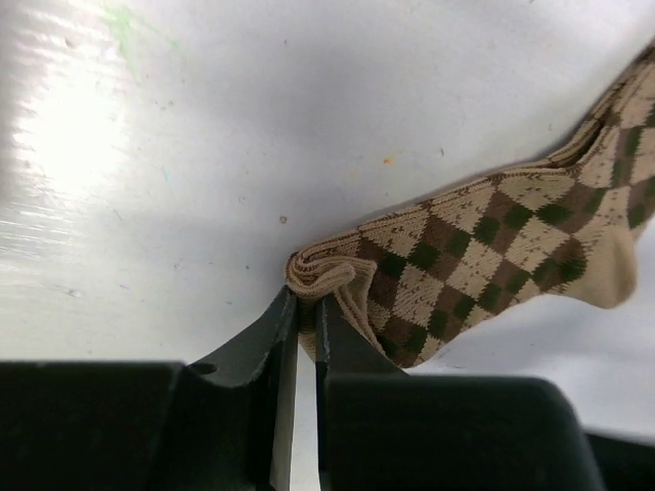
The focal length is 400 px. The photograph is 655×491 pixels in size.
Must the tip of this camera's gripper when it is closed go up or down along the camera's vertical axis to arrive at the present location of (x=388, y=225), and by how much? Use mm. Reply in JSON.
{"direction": "up", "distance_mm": 26}

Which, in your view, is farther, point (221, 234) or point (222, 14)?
point (221, 234)

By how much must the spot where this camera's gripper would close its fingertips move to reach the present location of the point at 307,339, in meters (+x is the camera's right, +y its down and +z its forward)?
(-0.001, 0.018, 0.008)

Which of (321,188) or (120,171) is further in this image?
(321,188)

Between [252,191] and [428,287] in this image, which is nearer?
[252,191]

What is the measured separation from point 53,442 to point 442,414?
3.1cm

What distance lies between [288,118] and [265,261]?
54mm

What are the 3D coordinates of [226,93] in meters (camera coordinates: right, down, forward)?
(-0.030, -0.046, 0.120)

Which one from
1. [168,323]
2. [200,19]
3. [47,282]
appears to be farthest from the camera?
[168,323]

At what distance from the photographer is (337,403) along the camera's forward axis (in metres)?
0.041

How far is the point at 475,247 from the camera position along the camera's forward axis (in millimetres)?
167

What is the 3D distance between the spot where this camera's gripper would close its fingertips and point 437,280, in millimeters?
57

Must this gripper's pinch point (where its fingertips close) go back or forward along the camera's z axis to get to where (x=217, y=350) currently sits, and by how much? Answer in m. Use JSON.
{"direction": "back", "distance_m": 0.061}

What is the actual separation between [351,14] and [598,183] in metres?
0.122

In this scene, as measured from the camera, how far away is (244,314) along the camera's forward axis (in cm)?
16.2

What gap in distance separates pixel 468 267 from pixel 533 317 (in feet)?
0.257

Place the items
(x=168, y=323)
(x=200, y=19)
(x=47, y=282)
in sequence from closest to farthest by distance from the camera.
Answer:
1. (x=200, y=19)
2. (x=47, y=282)
3. (x=168, y=323)

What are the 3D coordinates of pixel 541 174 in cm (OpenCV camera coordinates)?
(8.6, -2.9, 15.8)

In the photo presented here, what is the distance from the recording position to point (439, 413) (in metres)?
0.032

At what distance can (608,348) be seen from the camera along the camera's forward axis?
0.258 meters

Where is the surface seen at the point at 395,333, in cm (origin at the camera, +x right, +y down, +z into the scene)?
(3.1, 3.8, 17.6)

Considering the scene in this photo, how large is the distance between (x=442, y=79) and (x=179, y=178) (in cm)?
9.4

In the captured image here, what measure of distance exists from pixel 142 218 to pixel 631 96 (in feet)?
0.613

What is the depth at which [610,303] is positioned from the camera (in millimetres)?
202

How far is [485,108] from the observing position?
146 millimetres

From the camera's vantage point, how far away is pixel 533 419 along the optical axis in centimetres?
3.2

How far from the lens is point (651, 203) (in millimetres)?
176
